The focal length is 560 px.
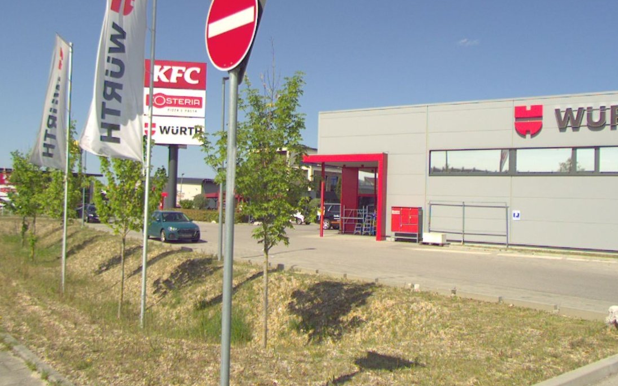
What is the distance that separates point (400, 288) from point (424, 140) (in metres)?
16.3

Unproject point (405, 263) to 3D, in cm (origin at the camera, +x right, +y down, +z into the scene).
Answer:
(310, 221, 1851)

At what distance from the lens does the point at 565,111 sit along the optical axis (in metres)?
25.2

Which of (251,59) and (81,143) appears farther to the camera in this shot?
(81,143)

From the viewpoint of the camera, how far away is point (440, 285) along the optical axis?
44.4ft

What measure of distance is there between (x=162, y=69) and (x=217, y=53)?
70650 millimetres

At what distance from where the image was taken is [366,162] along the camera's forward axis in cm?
3159

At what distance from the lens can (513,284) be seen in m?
14.4

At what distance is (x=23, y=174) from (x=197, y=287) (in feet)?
52.3

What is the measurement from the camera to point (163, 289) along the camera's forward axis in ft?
56.5

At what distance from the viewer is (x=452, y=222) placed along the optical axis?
27.5 meters

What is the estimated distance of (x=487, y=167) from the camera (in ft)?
88.1

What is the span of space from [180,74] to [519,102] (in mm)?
53118

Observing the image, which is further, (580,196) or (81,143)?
(580,196)

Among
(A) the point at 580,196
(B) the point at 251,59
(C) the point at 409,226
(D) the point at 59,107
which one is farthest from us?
(C) the point at 409,226

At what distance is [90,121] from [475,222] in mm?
19944

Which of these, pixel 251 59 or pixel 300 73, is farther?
pixel 300 73

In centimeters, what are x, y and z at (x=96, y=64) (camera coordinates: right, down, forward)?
(-434, -252, 1116)

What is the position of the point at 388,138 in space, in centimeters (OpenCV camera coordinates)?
(405, -269, 2923)

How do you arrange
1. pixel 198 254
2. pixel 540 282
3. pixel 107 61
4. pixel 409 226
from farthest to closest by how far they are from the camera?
pixel 409 226 > pixel 198 254 > pixel 540 282 > pixel 107 61

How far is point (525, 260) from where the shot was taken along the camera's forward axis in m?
20.4

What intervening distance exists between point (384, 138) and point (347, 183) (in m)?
6.48

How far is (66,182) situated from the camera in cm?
2048
